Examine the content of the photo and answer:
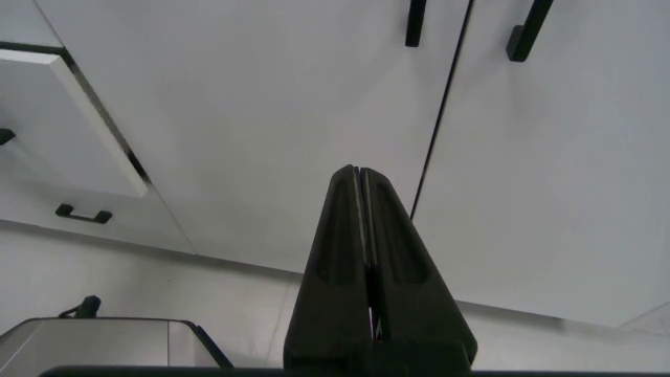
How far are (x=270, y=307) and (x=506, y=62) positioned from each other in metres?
0.633

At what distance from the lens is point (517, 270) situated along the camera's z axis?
0.592 metres

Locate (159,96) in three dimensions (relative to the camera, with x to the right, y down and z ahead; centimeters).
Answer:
(-20.2, -11.0, 39.6)

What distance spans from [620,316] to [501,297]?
18.9cm

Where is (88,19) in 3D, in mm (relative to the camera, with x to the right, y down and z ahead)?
(-239, -168, 331)

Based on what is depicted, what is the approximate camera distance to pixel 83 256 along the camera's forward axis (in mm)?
805

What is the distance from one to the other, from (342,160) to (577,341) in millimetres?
661

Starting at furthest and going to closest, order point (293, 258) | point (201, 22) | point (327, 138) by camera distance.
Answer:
point (293, 258)
point (327, 138)
point (201, 22)

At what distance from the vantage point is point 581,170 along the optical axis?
0.401m

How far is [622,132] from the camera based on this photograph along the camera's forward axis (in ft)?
1.154

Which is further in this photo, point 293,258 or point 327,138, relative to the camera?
point 293,258

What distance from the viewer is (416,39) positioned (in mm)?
287

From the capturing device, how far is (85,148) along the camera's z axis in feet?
1.596

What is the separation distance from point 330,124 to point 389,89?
8.1cm

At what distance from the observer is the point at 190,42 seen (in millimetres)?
337

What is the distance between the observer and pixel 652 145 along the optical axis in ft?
1.180

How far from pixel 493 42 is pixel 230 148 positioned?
0.322 meters

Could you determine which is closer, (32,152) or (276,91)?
(276,91)

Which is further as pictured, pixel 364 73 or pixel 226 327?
pixel 226 327

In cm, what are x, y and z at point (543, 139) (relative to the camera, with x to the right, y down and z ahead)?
(22.8, -5.6, 37.3)

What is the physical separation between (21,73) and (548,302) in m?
0.867

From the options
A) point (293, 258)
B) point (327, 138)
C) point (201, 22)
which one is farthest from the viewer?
point (293, 258)

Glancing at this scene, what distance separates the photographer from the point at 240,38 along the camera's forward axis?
12.85 inches
